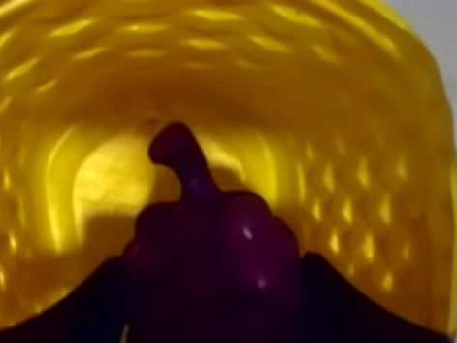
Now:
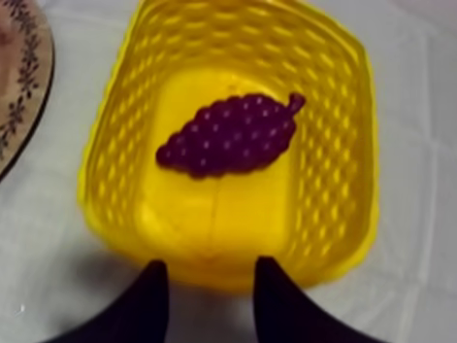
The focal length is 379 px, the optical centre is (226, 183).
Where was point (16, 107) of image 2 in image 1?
out of view
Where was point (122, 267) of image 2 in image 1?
out of view
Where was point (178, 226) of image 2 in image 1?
out of view
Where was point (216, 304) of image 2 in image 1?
out of view
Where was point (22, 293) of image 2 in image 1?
out of view
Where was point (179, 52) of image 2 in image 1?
[36, 113]
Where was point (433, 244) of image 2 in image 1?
out of view
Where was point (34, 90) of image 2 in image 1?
out of view
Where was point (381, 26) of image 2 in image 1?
out of view
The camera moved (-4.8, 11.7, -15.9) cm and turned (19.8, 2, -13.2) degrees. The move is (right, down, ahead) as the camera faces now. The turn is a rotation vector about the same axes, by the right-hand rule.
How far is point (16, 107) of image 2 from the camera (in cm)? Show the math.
Match in image 1: out of view, so can't triangulate
Depth: about 29.5 cm
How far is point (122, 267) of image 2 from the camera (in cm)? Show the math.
Match in image 1: out of view, so can't triangulate
Depth: about 28.2 cm
